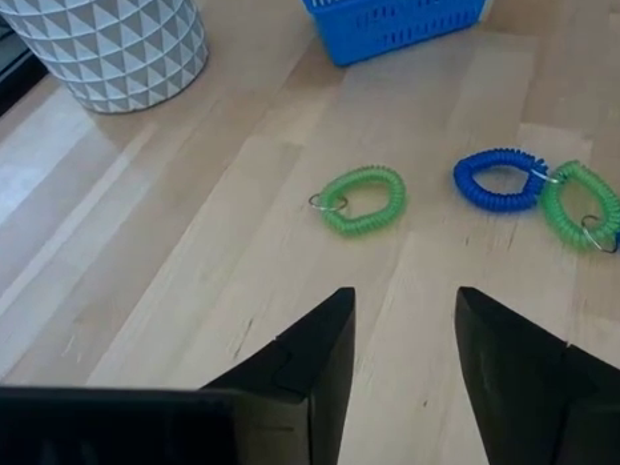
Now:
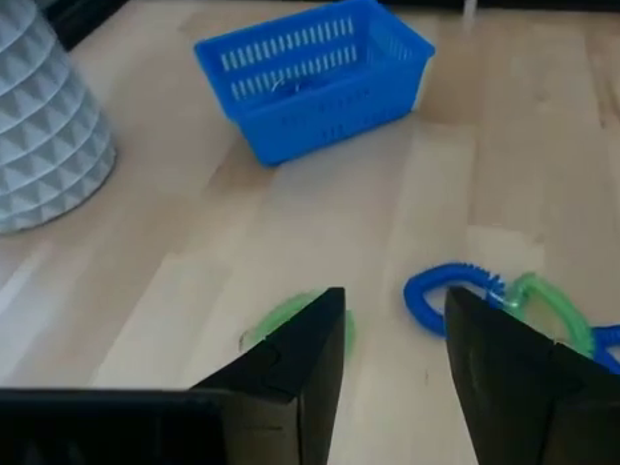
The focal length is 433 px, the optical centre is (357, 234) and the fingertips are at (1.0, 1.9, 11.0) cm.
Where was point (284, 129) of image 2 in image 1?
[356, 29]
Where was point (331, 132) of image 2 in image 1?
[400, 36]
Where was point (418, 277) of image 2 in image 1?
[468, 159]
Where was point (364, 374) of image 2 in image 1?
[412, 235]
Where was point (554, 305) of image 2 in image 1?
[592, 189]
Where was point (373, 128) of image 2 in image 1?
[440, 36]
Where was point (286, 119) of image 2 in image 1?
[360, 18]
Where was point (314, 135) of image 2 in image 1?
[384, 37]
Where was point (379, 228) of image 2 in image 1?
[437, 122]
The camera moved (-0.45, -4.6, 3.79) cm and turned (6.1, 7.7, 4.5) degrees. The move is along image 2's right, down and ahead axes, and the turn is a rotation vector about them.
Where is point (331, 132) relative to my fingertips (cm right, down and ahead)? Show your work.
In image 1: (400, 36)
Lens distortion: small
Corrected for the turn = (400, 36) rotated by (-6.1, -7.7, -4.5) degrees = (328, 89)
Parallax in y = 89 - 132 = -43 px
Pixels from centre = 89 - 234 = -145 px
Depth = (focal length * move down - pixels from centre * move ahead) / parallax = (433 * (-4.6) - (-145) * 3.79) / (-43) = (-1991.8 - (-549.55)) / (-43) = -1442.25 / (-43) = 33.5 cm
Right of the camera = (x - centre x) * depth / focal length = (331 - 357) * 33.5 / 433 = -2.0 cm
Down from the camera = (y - centre y) * depth / focal length = (132 - 234) * 33.5 / 433 = -7.9 cm
From the fingertips = (right, down, depth) - fingertips = (-2.0, -7.9, 33.5) - (1.0, 1.9, 11.0) = (-3.0, -9.8, 22.5) cm
Is that point where the fingertips would close? no
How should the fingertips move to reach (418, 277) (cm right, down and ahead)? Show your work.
In image 1: (468, 159)
Lens distortion: small
Corrected for the turn = (468, 159) rotated by (-6.1, -7.7, -4.5) degrees = (402, 201)
Parallax in y = 201 - 277 = -76 px
Pixels from centre = 201 - 234 = -33 px
Depth = (focal length * move down - pixels from centre * move ahead) / parallax = (433 * (-4.6) - (-33) * 3.79) / (-76) = (-1991.8 - (-125.07)) / (-76) = -1866.73 / (-76) = 24.6 cm
Right of the camera = (x - centre x) * depth / focal length = (418 - 357) * 24.6 / 433 = 3.5 cm
Down from the camera = (y - centre y) * depth / focal length = (277 - 234) * 24.6 / 433 = 2.4 cm
From the fingertips = (right, down, depth) - fingertips = (3.5, 2.4, 24.6) - (1.0, 1.9, 11.0) = (2.5, 0.5, 13.6) cm
Is that point where the fingertips would close? no
